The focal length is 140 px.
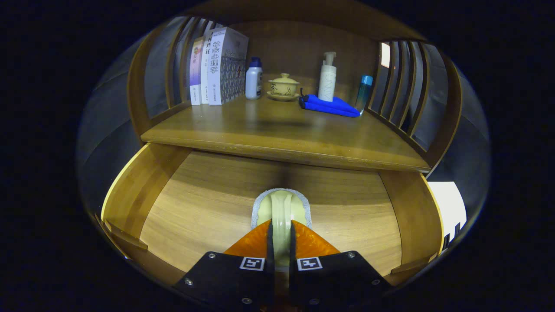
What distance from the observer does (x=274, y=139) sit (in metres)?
0.168

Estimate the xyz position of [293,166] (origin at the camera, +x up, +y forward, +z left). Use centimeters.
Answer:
(-1.2, 29.5, -2.5)

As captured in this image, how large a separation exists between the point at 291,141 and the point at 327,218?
151 millimetres

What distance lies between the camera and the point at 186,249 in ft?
0.432

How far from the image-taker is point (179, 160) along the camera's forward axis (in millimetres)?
257

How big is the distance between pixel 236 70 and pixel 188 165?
0.307m

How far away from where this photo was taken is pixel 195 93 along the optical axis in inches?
10.50

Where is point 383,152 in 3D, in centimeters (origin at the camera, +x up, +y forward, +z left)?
(1.5, 17.1, -15.2)

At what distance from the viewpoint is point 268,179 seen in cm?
26.2

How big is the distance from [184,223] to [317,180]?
0.260 metres

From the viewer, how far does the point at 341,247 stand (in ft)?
0.526

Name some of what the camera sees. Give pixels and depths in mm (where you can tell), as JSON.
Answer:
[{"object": "drawer", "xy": [208, 204], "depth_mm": 203}, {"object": "pale-green brush", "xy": [282, 208]}]

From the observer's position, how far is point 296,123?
0.217 meters

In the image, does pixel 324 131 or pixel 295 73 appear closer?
pixel 324 131

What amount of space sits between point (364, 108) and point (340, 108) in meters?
0.203

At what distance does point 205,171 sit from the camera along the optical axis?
0.259 meters

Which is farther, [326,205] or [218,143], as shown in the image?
[326,205]

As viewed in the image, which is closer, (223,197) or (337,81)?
(223,197)
